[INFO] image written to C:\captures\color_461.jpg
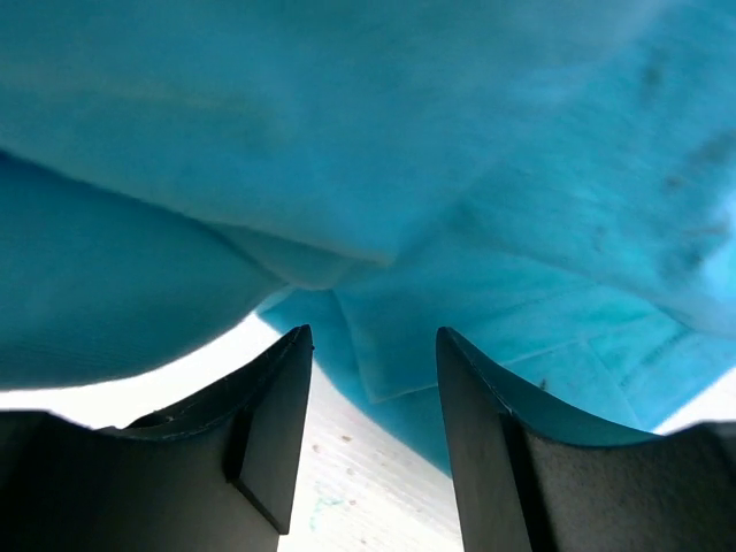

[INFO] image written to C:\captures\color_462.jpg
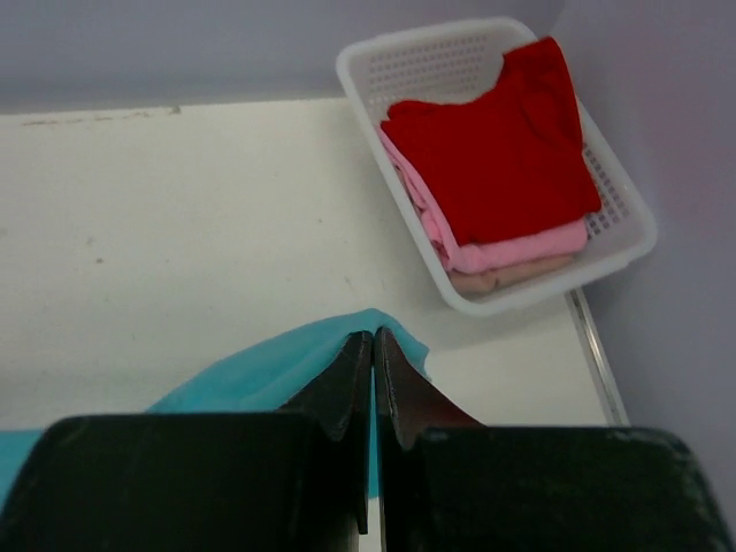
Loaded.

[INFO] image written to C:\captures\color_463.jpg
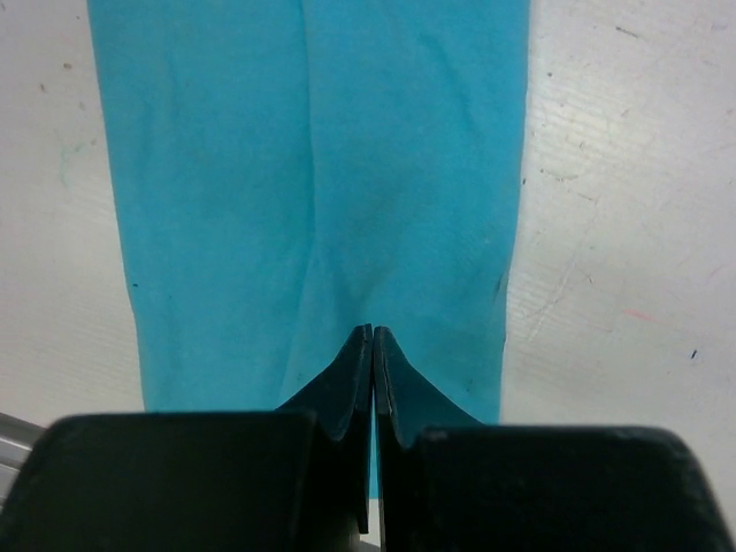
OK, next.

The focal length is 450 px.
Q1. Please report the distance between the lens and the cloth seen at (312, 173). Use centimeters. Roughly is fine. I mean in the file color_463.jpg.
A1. I'd say 19 centimetres.

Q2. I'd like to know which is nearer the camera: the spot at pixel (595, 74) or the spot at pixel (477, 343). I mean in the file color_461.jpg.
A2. The nearer one is the spot at pixel (595, 74).

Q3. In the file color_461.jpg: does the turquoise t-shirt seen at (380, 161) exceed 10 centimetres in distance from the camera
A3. Yes

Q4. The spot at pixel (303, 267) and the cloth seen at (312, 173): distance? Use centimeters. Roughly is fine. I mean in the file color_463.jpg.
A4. Estimated: 4 centimetres.

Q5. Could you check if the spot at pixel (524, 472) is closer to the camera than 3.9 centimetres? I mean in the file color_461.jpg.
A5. No

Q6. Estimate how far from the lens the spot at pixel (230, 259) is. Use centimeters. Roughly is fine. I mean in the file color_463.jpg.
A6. The depth is 20 centimetres.

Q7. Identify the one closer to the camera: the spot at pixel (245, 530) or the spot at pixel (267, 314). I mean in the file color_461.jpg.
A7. The spot at pixel (245, 530), by the look of it.

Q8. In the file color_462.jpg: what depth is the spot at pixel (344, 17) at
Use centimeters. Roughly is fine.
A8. I'd say 53 centimetres.

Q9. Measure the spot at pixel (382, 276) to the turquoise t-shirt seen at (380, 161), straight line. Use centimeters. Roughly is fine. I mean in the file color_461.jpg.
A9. They're about 4 centimetres apart.

